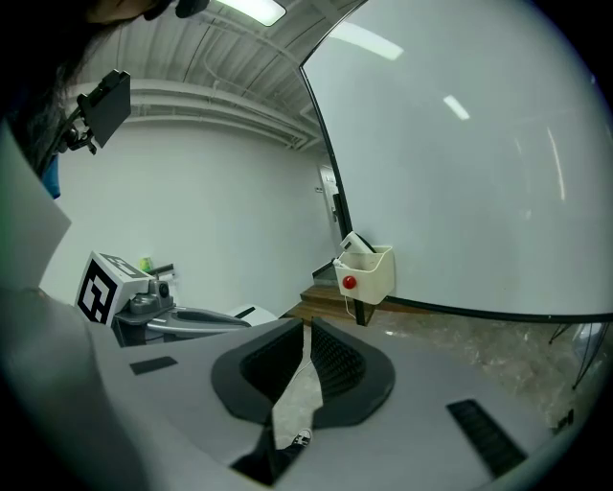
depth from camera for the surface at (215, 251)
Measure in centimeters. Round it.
126 centimeters.
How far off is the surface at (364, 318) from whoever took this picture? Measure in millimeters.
482 millimeters.
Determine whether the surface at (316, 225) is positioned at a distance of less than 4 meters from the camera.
Yes.
